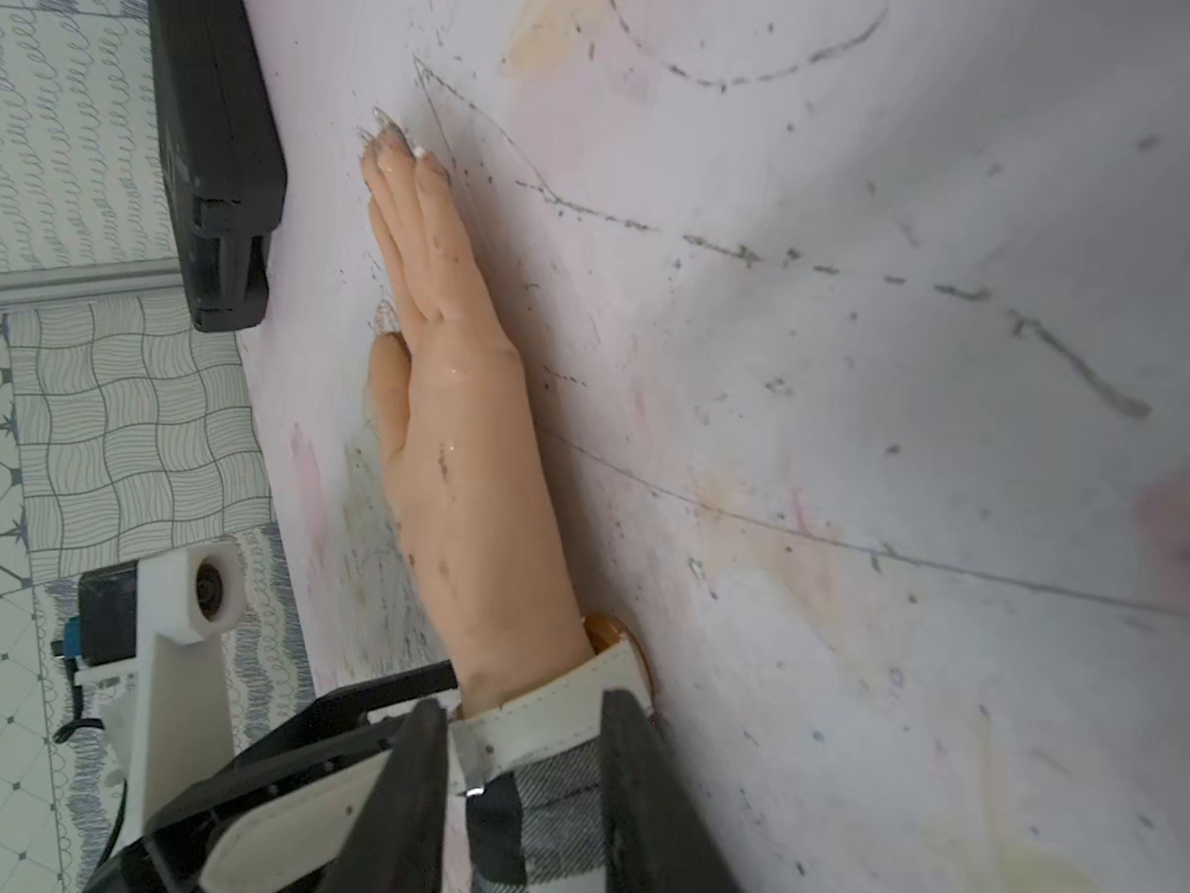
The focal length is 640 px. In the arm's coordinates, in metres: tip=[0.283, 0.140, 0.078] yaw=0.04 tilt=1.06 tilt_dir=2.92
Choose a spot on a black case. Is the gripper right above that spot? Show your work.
Black case: pixel (217, 132)
Spot straight below the gripper: (808, 600)
Gap right in the picture ≈ -0.433 m
Gap up in the picture ≈ 0.115 m
Picture right, in the arm's axes = (cos(yaw), sin(yaw)) = (cos(0.04), sin(0.04)) = (0.999, 0.040)
Picture up, in the arm's axes = (-sin(yaw), cos(yaw)) = (-0.040, 0.999)
Move = gap right * picture right + gap up * picture up = -0.433 * (0.999, 0.040) + 0.115 * (-0.040, 0.999) = (-0.437, 0.098) m
New position = tip + move = (0.283, 0.140) + (-0.437, 0.098) = (-0.154, 0.238) m
Length of the move = sqrt((-0.437)^2 + 0.098^2) = 0.448 m
Lined up (within 0.02 m)? 0.448 >= 0.02, so no
